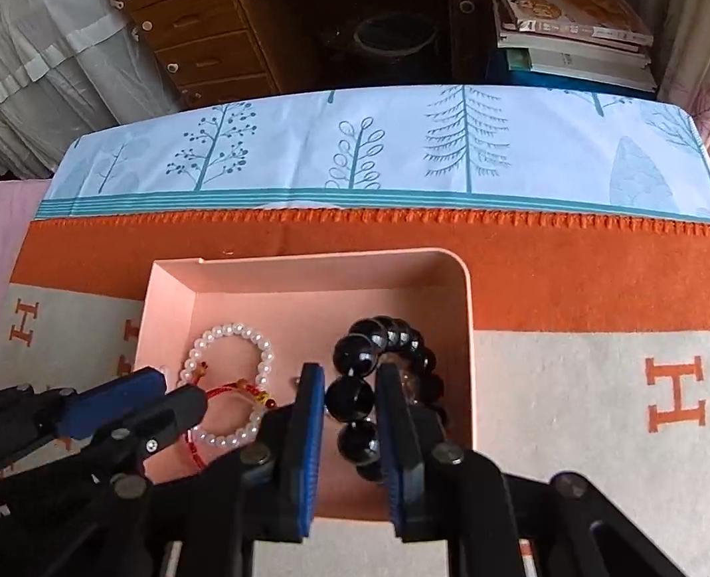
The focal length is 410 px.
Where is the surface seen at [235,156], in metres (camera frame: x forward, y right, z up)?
(0.309, -0.098, 0.107)

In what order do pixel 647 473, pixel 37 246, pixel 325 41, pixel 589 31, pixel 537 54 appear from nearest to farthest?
1. pixel 647 473
2. pixel 37 246
3. pixel 589 31
4. pixel 537 54
5. pixel 325 41

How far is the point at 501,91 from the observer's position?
28.5 cm

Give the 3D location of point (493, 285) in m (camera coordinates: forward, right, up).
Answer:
(0.228, 0.081, 0.001)

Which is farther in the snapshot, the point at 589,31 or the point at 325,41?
the point at 325,41

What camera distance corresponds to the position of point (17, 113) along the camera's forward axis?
0.963m

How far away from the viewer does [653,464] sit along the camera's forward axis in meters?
0.168

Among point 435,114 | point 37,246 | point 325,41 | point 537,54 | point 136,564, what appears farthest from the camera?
point 325,41

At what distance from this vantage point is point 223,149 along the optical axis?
31.5 centimetres

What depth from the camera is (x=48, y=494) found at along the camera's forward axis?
74 mm

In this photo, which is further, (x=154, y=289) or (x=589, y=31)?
(x=589, y=31)

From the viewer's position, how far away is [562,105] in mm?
270

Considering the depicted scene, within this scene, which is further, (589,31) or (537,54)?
(537,54)

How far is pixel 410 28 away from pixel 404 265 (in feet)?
3.505

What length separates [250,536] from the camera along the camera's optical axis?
0.064 metres

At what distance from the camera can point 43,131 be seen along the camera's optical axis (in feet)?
3.512

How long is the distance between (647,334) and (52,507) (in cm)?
28.2

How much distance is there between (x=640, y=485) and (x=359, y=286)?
20.6 cm

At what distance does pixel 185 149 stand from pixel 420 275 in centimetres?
24.7

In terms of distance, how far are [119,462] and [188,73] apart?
122.3cm

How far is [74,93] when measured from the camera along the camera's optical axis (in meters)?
0.942

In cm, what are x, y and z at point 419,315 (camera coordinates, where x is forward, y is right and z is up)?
(22.7, 3.6, -1.5)

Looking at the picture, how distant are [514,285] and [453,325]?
0.181ft
